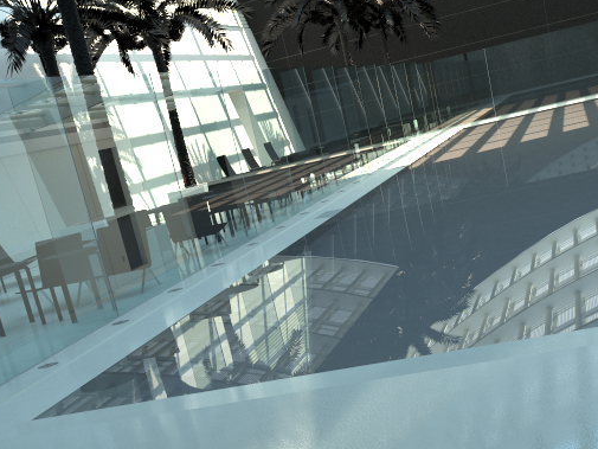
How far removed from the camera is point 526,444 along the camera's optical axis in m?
4.63

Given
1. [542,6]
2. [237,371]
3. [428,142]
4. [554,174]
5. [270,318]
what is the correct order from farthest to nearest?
[542,6] > [428,142] > [554,174] > [270,318] > [237,371]

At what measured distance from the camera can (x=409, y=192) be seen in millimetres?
19262

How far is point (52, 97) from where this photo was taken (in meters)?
11.5

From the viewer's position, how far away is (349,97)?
26.4 meters

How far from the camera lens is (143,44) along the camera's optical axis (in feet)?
89.9

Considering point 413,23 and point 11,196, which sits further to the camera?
point 413,23

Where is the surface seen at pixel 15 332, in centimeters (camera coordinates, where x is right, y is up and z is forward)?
(-264, -100, 967)

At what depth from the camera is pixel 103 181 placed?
39.9 ft

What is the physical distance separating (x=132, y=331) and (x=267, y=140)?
857cm

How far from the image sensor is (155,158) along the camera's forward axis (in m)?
13.8

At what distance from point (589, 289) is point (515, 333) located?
1.11m

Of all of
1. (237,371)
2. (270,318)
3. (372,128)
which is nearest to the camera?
(237,371)

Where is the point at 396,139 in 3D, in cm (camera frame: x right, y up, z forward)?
(291, 248, 3187)

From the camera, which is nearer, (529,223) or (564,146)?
(529,223)

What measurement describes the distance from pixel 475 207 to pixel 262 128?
5343mm

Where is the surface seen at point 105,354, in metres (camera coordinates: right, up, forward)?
(-1.82, -1.22, 9.73)

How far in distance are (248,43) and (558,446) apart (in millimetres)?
40753

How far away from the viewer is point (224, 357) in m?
8.41

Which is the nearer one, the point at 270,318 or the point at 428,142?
the point at 270,318

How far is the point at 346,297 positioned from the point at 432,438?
4842mm

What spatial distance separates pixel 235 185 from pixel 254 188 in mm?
928

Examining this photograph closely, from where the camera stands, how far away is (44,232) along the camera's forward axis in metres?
10.6
